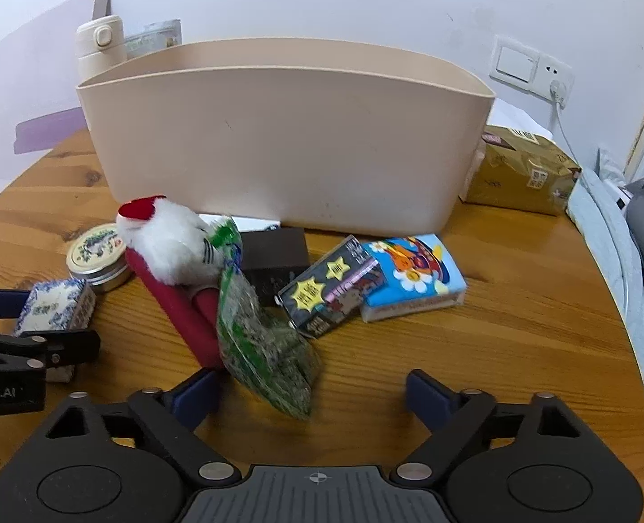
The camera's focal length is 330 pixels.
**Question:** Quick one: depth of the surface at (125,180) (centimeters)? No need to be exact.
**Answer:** 22 cm

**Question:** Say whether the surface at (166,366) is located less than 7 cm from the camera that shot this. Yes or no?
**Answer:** No

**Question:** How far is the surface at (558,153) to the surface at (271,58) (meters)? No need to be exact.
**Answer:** 0.32 m

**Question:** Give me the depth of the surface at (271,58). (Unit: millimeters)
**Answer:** 316 mm

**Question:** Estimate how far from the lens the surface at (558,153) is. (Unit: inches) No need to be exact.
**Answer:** 11 in

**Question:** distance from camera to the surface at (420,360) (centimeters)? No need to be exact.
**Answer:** 17 cm

